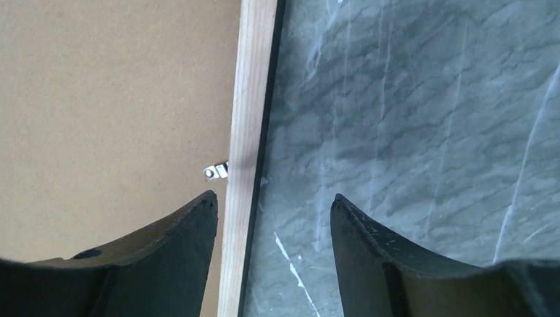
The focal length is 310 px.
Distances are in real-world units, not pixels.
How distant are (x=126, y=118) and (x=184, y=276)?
0.123 metres

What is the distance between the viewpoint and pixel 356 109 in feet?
0.526

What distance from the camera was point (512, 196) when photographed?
0.540ft

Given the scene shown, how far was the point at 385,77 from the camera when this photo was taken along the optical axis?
15.1 cm

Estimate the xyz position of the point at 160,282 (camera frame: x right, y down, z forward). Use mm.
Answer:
(-31, 32, 81)

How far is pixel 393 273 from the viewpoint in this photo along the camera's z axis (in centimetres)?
6.2

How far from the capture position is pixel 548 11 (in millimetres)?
128

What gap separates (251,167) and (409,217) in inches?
3.82

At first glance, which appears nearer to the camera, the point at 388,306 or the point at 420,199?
the point at 388,306

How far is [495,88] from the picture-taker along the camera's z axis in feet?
0.472

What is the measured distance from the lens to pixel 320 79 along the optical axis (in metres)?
0.158

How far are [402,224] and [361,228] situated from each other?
0.100 meters

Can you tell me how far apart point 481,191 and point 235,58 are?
0.490 ft

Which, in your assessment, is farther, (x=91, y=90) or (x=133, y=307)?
(x=91, y=90)

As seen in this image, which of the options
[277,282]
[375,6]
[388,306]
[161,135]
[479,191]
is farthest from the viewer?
[277,282]

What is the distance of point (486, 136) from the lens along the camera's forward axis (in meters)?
0.154

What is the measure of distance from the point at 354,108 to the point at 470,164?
0.224 ft

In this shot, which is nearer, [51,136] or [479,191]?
[479,191]

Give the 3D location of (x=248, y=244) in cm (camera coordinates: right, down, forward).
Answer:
(-2.0, 5.6, 20.3)

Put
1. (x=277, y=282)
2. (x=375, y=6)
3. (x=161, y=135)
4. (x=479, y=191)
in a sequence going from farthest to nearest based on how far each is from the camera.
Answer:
(x=277, y=282) > (x=161, y=135) > (x=479, y=191) > (x=375, y=6)

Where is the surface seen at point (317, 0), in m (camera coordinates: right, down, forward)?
(0.017, -0.072, 0.143)

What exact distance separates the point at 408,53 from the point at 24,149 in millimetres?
245

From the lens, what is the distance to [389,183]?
17.5cm
